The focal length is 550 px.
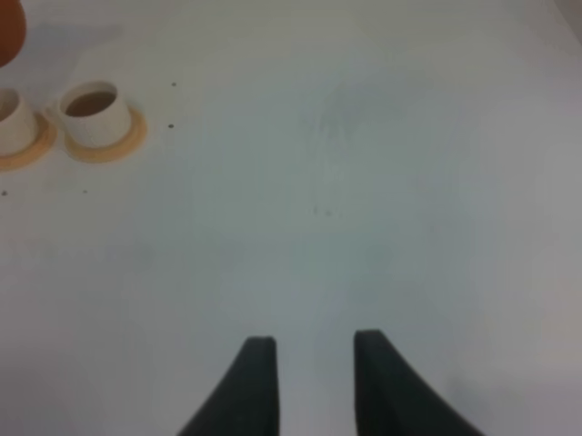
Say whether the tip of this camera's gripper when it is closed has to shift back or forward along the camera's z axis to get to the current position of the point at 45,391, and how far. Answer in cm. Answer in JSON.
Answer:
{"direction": "back", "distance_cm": 2.6}

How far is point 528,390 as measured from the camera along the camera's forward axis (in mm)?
110

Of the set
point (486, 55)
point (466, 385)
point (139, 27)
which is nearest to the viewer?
point (466, 385)

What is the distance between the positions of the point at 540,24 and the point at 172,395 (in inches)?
18.99

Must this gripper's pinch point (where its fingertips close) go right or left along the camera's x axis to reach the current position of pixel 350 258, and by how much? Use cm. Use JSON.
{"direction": "right", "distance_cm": 3.9}

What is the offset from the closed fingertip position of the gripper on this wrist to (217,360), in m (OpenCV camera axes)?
(-0.050, 0.057, 0.228)

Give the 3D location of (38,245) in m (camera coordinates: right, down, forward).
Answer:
(-0.187, 0.018, 0.414)

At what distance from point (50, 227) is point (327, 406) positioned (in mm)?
252

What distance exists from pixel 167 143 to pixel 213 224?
103mm

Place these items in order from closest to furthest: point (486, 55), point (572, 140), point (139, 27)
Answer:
point (572, 140) < point (486, 55) < point (139, 27)

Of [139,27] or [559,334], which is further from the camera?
[139,27]

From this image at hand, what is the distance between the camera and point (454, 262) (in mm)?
380

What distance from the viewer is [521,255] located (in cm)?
38.0

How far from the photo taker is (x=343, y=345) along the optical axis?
348 millimetres

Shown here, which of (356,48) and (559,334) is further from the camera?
(356,48)

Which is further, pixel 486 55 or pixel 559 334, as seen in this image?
pixel 486 55

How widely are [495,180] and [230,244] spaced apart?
0.682ft

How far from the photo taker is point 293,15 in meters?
0.578

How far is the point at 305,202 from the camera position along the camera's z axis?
0.422m

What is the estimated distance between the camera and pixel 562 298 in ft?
1.176

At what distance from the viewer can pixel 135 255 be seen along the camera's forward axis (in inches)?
15.84

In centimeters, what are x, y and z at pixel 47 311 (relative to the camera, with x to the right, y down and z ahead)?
(-16.5, 6.1, 37.9)

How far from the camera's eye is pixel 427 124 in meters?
0.465

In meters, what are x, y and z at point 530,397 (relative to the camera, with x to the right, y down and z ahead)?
(0.048, 0.035, 0.109)

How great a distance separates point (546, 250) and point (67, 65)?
0.467m

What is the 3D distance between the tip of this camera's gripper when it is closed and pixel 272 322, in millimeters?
244

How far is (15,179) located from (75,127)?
0.228ft
